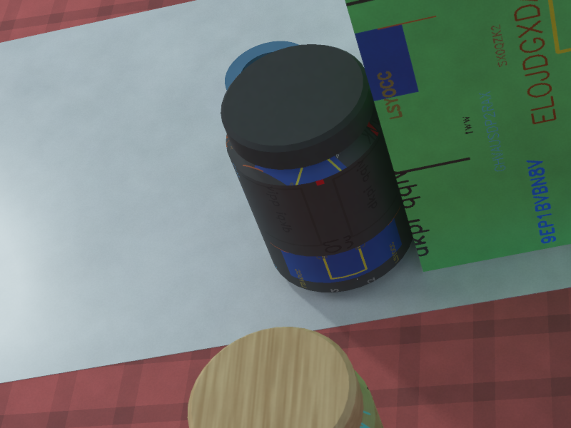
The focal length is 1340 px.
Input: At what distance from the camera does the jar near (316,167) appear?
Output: 57.9cm
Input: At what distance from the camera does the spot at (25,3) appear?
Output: 87.0cm
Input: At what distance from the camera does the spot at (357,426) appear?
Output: 43.8cm
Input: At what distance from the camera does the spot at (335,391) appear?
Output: 43.6cm
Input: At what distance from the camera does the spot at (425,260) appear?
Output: 63.1cm
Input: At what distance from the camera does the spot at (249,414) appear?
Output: 43.9cm
